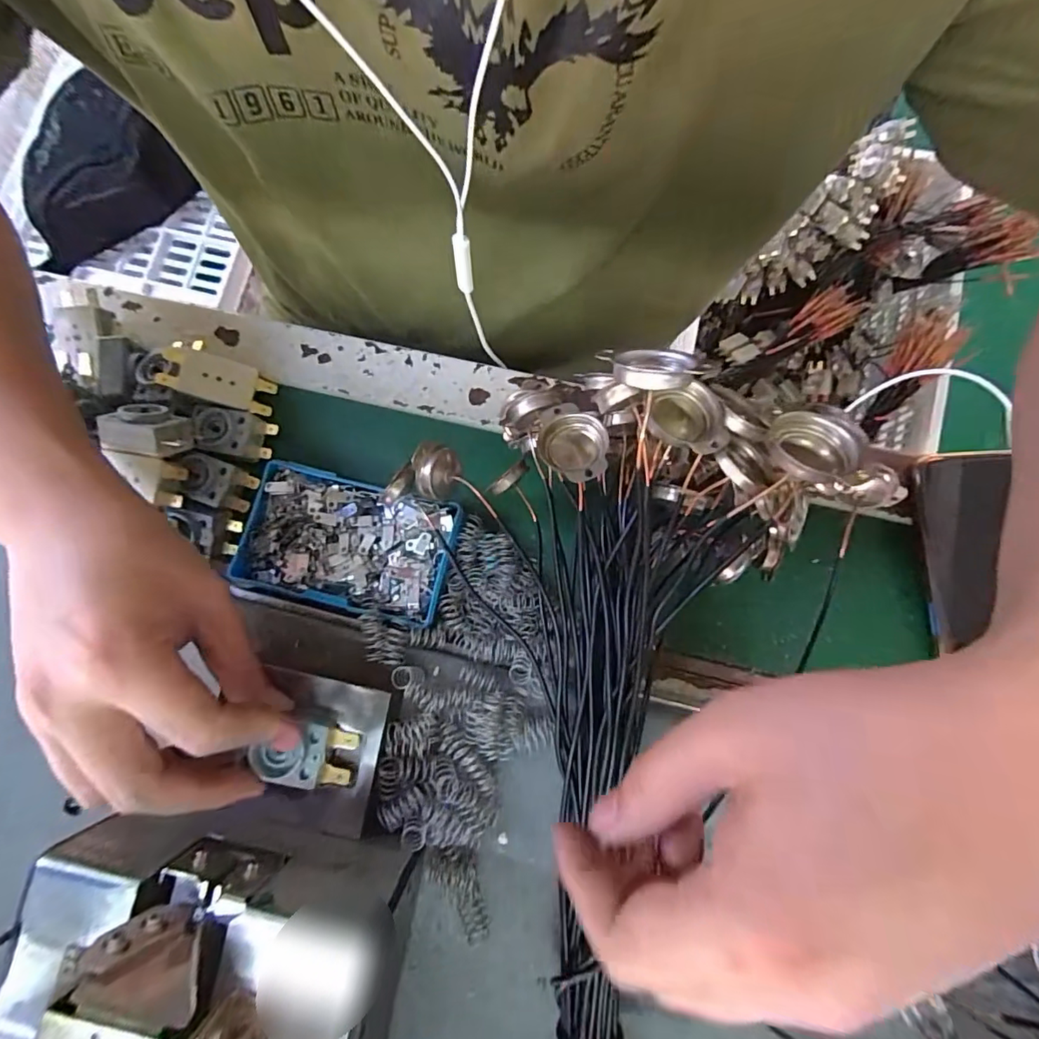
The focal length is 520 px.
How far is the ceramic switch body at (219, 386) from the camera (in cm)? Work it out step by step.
Opposite edges: (148, 356), (273, 395)
True size ~ 7.7 cm
Size in the image = sqrt((273 - 148)**2 + (395 - 356)**2) = 131 px
Depth = focal length * true size / size in the image = 520 * 7.7 / 131 = 30.6 cm
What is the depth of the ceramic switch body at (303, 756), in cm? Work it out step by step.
Opposite edges: (245, 756), (355, 772)
True size ~ 4.9 cm
Size in the image = sqrt((355 - 245)**2 + (772 - 756)**2) = 111 px
Depth = focal length * true size / size in the image = 520 * 4.9 / 111 = 23.0 cm
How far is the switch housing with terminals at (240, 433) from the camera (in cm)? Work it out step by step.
Opposite edges: (192, 414), (278, 432)
True size ~ 5.2 cm
Size in the image = sqrt((278 - 192)**2 + (432 - 414)**2) = 88 px
Depth = focal length * true size / size in the image = 520 * 5.2 / 88 = 30.7 cm
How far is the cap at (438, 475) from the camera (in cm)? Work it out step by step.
Opposite edges: (435, 442), (435, 501)
True size ~ 2.7 cm
Size in the image = 501 - 442 = 59 px
Depth = focal length * true size / size in the image = 520 * 2.7 / 59 = 23.8 cm
